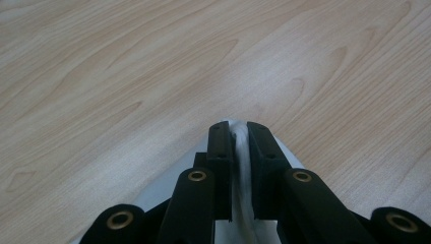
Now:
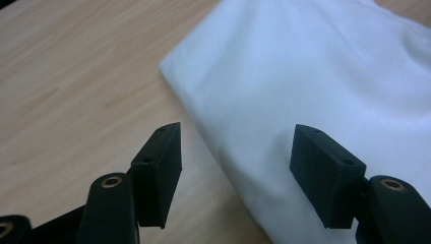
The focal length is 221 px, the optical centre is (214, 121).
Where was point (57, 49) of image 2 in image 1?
out of view
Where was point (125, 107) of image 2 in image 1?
out of view
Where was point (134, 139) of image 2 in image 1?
out of view
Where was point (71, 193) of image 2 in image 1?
out of view
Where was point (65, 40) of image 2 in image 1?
out of view
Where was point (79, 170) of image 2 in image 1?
out of view
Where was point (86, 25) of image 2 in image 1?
out of view
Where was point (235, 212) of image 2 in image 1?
out of view
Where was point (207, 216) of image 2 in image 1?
out of view
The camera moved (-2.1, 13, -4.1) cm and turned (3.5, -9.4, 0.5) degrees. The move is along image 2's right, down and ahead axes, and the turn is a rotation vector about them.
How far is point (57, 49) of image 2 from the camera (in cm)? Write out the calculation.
In image 1: out of view, so can't triangulate
Depth ≈ 23.8 cm
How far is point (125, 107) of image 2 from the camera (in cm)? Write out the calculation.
In image 1: out of view, so can't triangulate
Depth ≈ 18.6 cm
